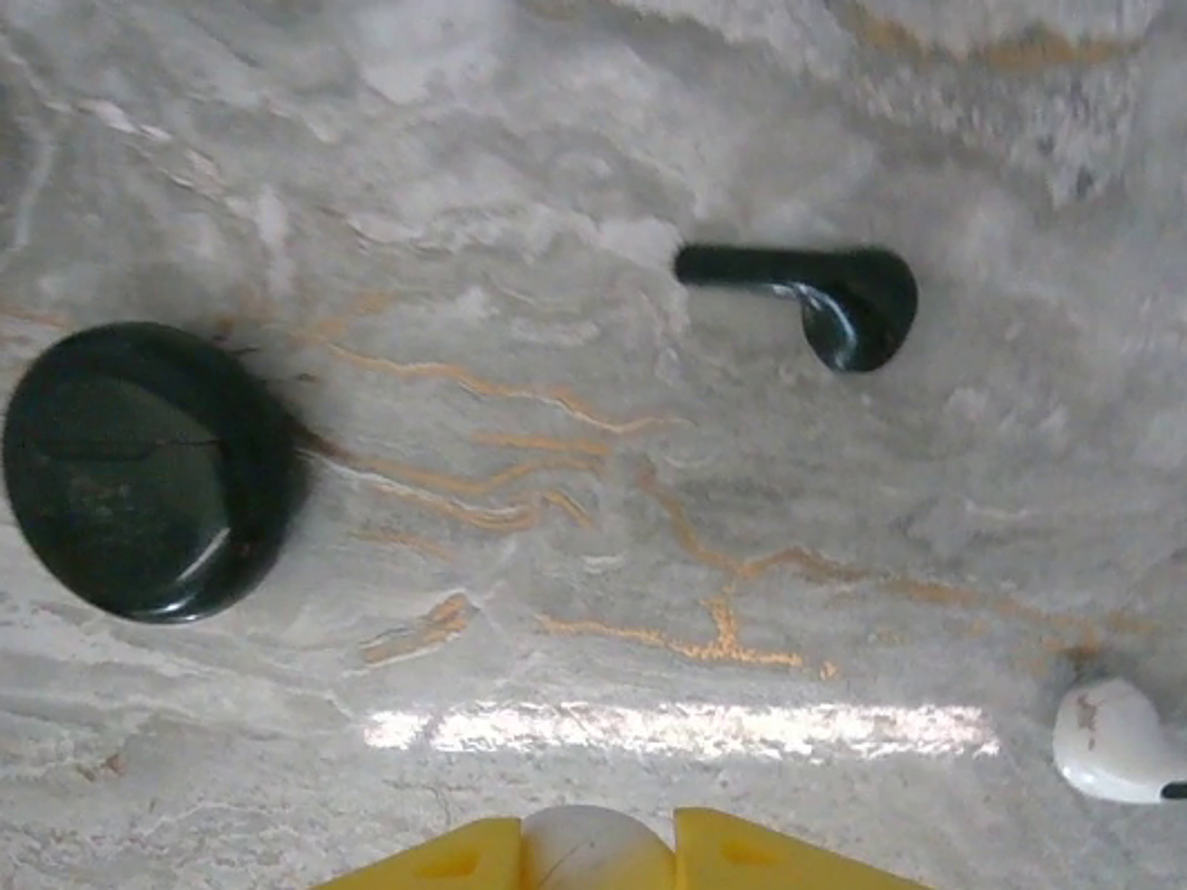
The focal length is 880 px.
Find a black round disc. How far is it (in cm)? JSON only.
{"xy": [148, 455], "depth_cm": 13.2}
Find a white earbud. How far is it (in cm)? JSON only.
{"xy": [1116, 756], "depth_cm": 11.6}
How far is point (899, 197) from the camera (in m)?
0.117
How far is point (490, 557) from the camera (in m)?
0.144
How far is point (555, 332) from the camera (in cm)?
13.2
